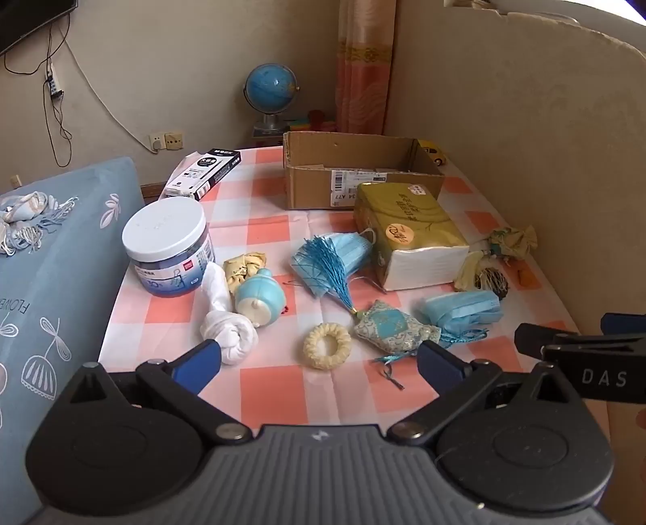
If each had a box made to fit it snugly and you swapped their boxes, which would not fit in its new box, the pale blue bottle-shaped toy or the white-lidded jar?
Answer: the white-lidded jar
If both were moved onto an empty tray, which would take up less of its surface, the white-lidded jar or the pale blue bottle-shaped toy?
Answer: the pale blue bottle-shaped toy
